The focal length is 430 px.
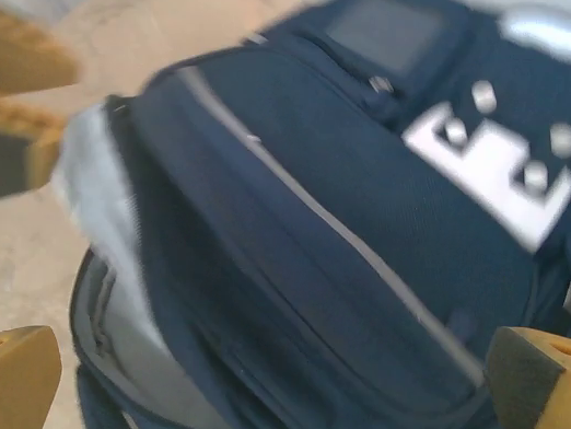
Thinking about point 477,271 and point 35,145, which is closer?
point 35,145

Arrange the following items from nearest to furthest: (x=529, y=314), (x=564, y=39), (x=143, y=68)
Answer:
(x=529, y=314)
(x=564, y=39)
(x=143, y=68)

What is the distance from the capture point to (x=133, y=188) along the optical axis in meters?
0.193

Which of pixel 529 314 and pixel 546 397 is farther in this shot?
pixel 529 314

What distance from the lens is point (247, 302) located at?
8.19 inches

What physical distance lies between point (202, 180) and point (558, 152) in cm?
24.8

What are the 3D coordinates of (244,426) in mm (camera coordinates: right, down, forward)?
(-19, 96, 199)

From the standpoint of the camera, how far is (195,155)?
218mm

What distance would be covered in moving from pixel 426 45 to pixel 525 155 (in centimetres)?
13.7

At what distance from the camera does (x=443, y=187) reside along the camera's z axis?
294 mm

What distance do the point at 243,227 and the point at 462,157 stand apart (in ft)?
0.592

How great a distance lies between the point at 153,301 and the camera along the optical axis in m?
0.184

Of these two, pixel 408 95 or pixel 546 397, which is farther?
pixel 408 95

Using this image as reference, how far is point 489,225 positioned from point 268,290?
15.9 centimetres

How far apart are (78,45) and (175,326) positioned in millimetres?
585

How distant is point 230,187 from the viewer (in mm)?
219

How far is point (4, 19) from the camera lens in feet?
0.744

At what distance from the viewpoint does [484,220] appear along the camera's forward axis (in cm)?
28.1

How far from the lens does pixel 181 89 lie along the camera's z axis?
23.9cm

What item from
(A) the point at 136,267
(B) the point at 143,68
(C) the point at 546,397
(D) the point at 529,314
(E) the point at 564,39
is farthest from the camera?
(B) the point at 143,68

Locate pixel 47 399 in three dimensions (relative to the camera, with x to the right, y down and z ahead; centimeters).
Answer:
(-5.1, 4.0, 9.2)

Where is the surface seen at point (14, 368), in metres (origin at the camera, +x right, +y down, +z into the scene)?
(-0.051, 0.029, 0.080)

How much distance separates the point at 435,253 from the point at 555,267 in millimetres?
74
